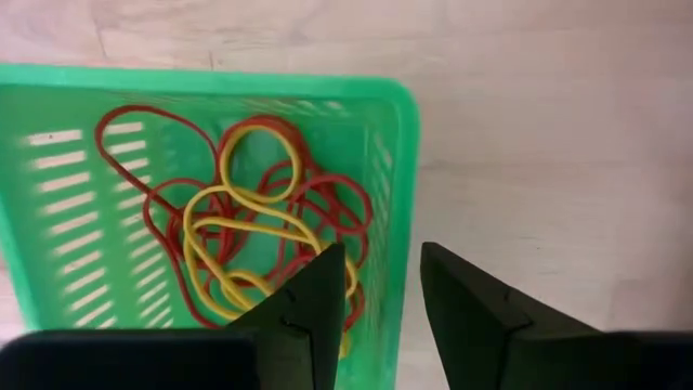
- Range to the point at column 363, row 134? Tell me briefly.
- 11.8 cm, roughly.
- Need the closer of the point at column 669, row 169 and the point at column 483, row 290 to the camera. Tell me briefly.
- The point at column 483, row 290 is nearer.
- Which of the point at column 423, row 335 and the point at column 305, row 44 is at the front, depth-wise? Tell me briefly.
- Closer: the point at column 305, row 44
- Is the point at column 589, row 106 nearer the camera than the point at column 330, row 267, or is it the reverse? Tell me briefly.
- It's the point at column 330, row 267.
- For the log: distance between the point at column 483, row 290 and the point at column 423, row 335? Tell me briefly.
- About 10.2 cm apart.
